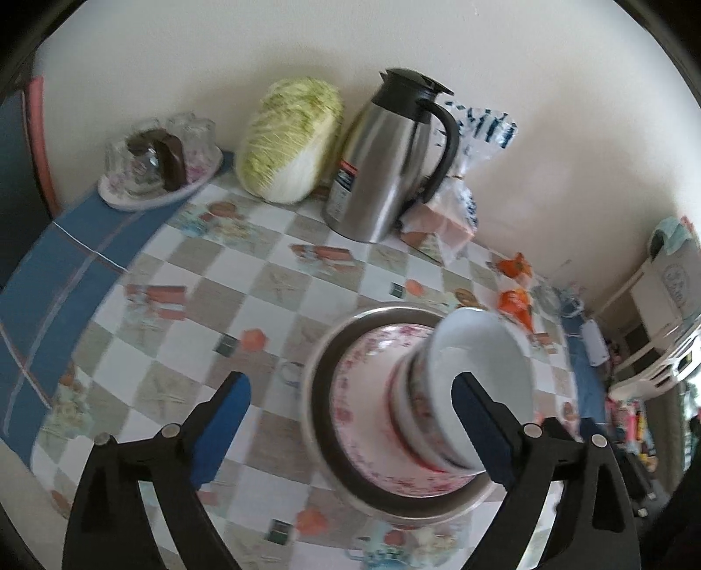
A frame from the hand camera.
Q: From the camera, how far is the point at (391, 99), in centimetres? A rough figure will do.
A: 27 cm
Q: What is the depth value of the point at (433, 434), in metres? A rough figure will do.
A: 0.13 m
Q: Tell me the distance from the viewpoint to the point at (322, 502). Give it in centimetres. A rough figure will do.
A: 20 cm
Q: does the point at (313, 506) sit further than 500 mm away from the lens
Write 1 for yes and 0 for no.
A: 0
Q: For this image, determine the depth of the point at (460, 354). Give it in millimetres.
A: 191 mm
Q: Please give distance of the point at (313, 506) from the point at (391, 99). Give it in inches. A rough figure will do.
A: 19 in
